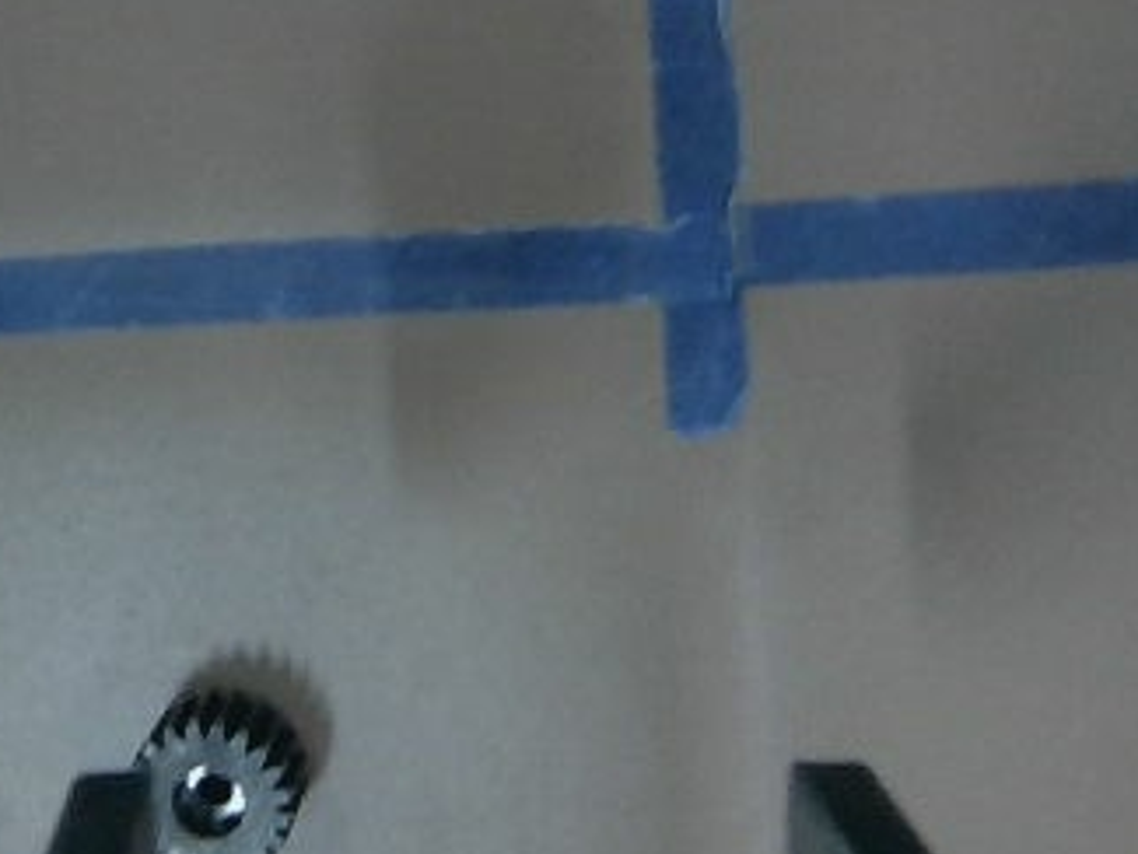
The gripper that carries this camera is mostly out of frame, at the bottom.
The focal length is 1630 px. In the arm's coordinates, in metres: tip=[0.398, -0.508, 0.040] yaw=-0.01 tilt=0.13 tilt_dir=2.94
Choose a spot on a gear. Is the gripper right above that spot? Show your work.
Gear: at (225, 761)
Spot straight below the gripper: (490, 679)
Error right in the image: about -0.034 m
Error up in the image: about -0.010 m
Image right, in the arm's axes = (cos(yaw), sin(yaw)) = (cos(-0.01), sin(-0.01)) = (1.000, -0.010)
Image up, in the arm's axes = (-sin(yaw), cos(yaw)) = (0.010, 1.000)
Move = error right * image right + error up * image up = -0.034 * (1.000, -0.010) + (-0.010) * (0.010, 1.000) = (-0.034, -0.010) m
Goal = tip + move = (0.398, -0.508) + (-0.034, -0.010) = (0.364, -0.518) m
Distance to move = sqrt((-0.034)^2 + (-0.010)^2) = 0.035 m
Lined up (within 0.02 m)? 0.035 >= 0.02, so no
